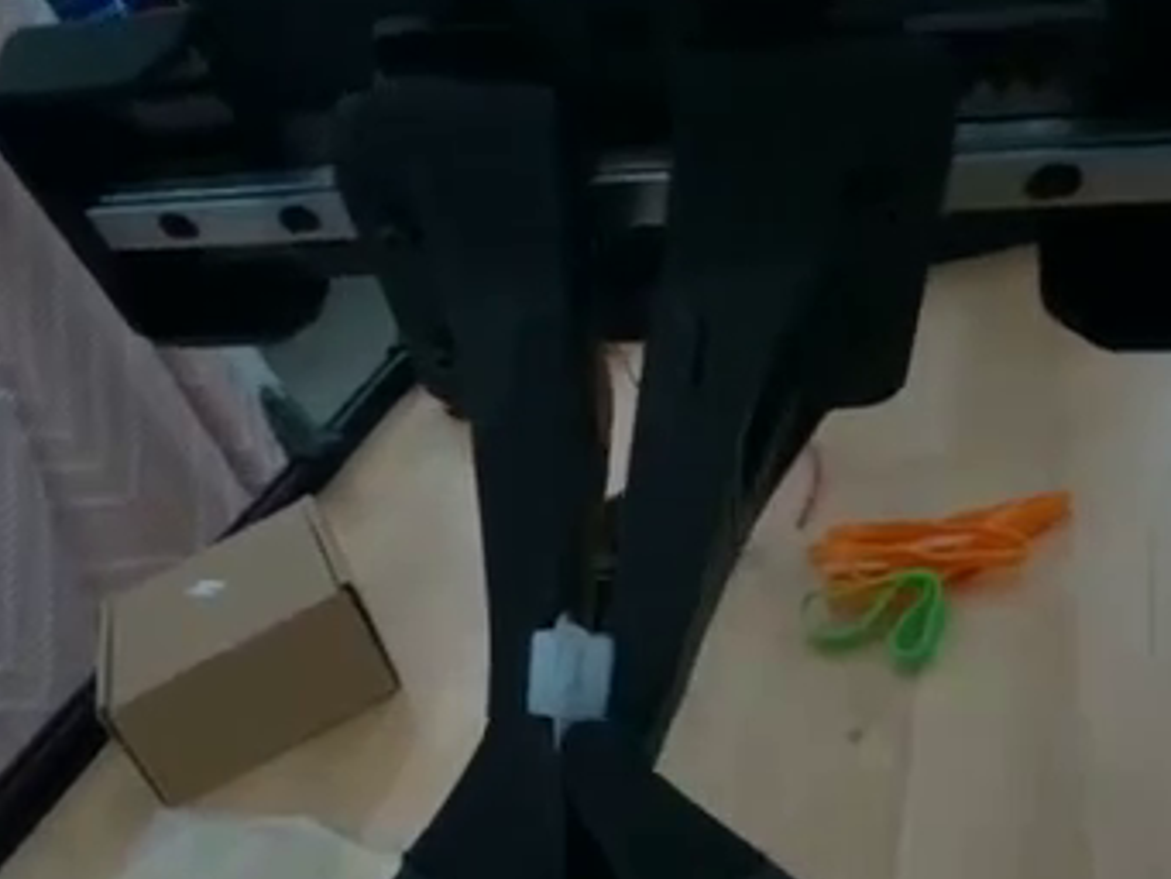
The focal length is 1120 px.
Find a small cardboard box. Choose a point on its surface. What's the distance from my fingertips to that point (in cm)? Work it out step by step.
Where the fingertips would meet: at (567, 770), depth ≈ 11.0 cm
Small cardboard box: at (238, 654), depth ≈ 41.2 cm
Ahead = object depth - fingertip depth = 41.2 - 11.0 = 30.2 cm
Right of the fingertips ≈ -9.3 cm
Down from the fingertips ≈ 1.0 cm
Straight-line distance = √(ahead² + right² + down²) = √(30.2² + (-9.3)² + 1.0²) = 31.6 cm
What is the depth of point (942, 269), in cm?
56.5
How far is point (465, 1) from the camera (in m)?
0.140
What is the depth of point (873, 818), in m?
0.295
